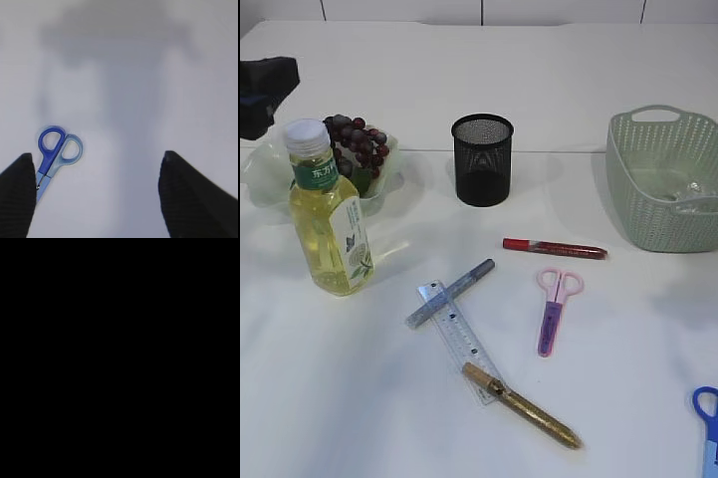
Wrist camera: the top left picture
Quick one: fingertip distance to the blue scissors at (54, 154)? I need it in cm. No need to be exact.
20
